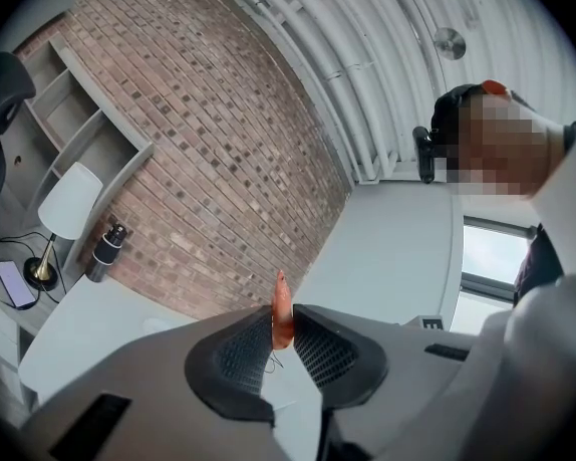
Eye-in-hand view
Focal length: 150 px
Is the camera more than 2 inches away from the shrimp at (280, 316)? (Y/N) Y
For this image, is the spot at (188, 271) less than 10 inches away from the camera? (Y/N) N
Tell me how far it is between the shrimp at (280, 316) and the spot at (277, 258). approx. 38.9 inches
Say the depth of the spot at (261, 166). approx. 34.5 inches
Find the real distance, not the image one, between the spot at (382, 261) and the spot at (354, 101). approx. 55.5 inches
How far apart, point to point, are the spot at (321, 152) and the spot at (261, 166)? approx. 26.0 inches
Is the spot at (277, 258) further back in the scene than the spot at (321, 152)? (Y/N) N
Where along the depth axis is the spot at (382, 261), counting from the camera? approx. 44.3 inches
